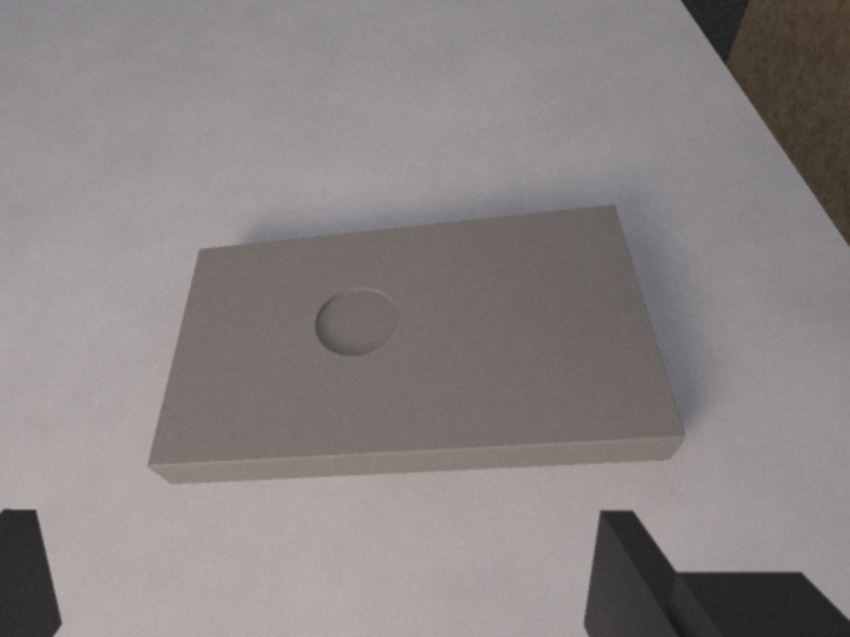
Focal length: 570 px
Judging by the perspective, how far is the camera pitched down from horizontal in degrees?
54
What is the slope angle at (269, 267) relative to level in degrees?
0
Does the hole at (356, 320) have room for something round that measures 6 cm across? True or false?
false
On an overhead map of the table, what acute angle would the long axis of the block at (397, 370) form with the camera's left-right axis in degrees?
2
